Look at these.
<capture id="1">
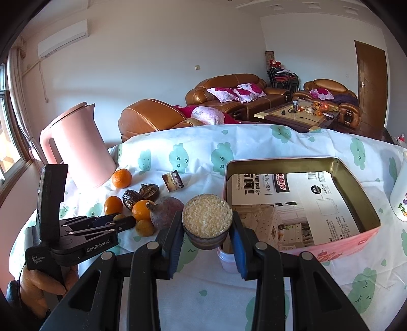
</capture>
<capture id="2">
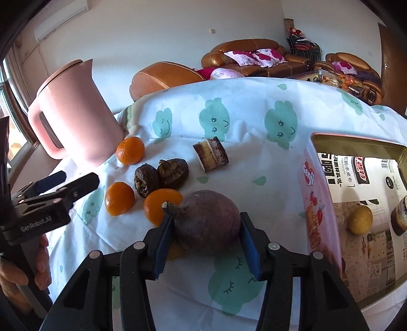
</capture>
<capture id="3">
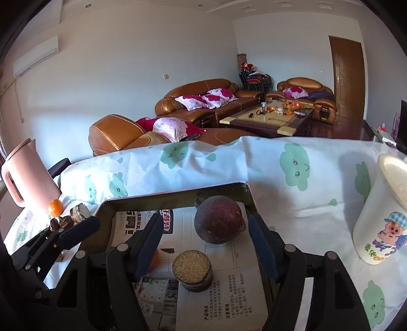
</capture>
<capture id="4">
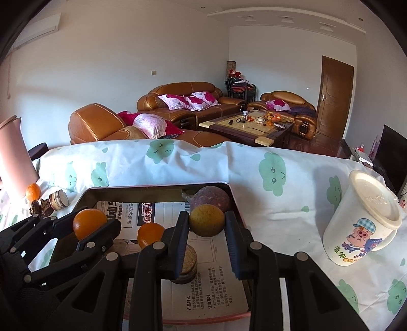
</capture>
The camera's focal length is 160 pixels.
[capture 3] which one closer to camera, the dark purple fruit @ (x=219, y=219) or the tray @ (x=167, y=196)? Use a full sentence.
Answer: Of the dark purple fruit @ (x=219, y=219) and the tray @ (x=167, y=196), the lower depth value goes to the dark purple fruit.
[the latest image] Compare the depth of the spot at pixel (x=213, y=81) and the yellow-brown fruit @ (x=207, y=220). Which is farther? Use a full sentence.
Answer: In terms of distance to the camera, between the spot at pixel (x=213, y=81) and the yellow-brown fruit @ (x=207, y=220) the larger belongs to the spot at pixel (x=213, y=81).
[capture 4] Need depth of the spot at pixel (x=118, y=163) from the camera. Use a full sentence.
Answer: The camera sees the spot at pixel (x=118, y=163) at a depth of 0.23 meters.
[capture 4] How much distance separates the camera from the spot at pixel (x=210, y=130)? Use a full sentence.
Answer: Looking through the camera, the spot at pixel (x=210, y=130) is about 1.54 meters away.
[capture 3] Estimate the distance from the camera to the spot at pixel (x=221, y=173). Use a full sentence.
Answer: The distance between the lens and the spot at pixel (x=221, y=173) is 0.20 meters.
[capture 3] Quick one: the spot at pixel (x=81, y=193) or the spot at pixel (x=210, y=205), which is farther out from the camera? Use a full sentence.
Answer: Of the two, the spot at pixel (x=210, y=205) and the spot at pixel (x=81, y=193), the farther is the spot at pixel (x=81, y=193).
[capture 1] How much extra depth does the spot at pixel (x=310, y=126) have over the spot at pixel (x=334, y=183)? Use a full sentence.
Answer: Measured from the camera, the spot at pixel (x=310, y=126) sits behind the spot at pixel (x=334, y=183) by 0.95 meters.
